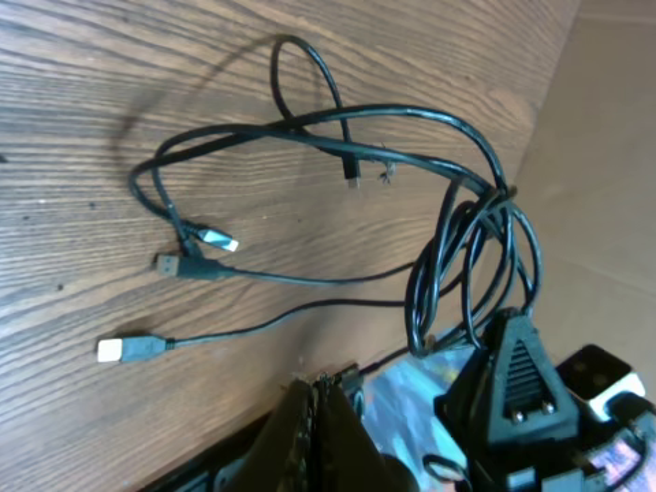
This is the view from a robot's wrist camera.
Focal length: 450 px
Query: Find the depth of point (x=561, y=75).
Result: About 29.0 in from the camera.
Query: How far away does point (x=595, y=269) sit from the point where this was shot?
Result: It's roughly 29.5 in from the lens.
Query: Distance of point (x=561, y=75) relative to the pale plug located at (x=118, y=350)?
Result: About 30.5 in, straight-line.
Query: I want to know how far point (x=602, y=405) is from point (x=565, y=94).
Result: I'd say 23.8 in.
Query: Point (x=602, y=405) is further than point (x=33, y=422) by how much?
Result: Roughly 1.6 in farther from the camera.
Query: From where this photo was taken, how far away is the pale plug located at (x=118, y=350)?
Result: 10.9 in, roughly.
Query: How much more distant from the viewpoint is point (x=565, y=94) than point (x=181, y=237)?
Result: It's 17.8 in farther away.
